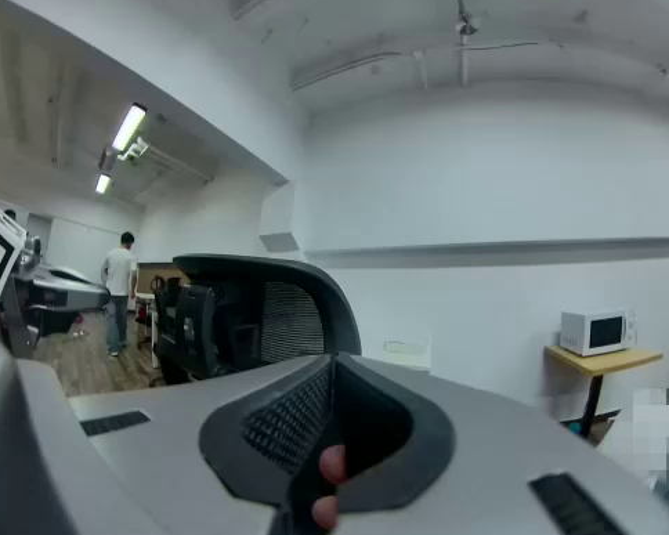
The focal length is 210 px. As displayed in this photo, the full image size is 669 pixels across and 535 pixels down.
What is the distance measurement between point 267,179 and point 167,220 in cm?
334.6

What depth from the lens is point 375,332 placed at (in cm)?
172.8

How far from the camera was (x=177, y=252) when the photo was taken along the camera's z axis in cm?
325.3

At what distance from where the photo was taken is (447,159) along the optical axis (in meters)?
1.474

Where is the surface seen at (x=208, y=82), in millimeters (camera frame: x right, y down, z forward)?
(-919, -1304, 1038)

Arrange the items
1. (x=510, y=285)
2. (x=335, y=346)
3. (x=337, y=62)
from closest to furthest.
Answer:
(x=335, y=346), (x=510, y=285), (x=337, y=62)

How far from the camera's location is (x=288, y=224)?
1860 mm

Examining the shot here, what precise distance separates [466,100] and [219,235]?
3361mm

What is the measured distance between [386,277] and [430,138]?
1.298m

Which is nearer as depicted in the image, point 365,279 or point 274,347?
point 274,347

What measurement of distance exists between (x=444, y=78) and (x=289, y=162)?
5.926 ft

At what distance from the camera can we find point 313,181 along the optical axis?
79.83 inches

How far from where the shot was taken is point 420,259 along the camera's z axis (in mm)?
1635

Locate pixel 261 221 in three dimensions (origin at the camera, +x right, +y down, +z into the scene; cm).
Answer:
(-73.8, -45.7, 202.4)

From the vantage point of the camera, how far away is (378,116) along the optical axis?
1.809 m

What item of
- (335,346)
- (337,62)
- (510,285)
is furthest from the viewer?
(337,62)

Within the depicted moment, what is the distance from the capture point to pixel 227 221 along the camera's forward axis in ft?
8.820

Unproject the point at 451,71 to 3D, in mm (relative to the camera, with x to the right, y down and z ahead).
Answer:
(1121, -1873, 1353)

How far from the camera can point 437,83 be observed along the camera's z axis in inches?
60.38

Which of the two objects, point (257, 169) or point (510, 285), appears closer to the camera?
point (510, 285)

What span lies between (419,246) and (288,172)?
4.627 ft

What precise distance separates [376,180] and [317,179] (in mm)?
635

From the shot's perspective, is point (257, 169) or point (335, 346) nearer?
point (335, 346)
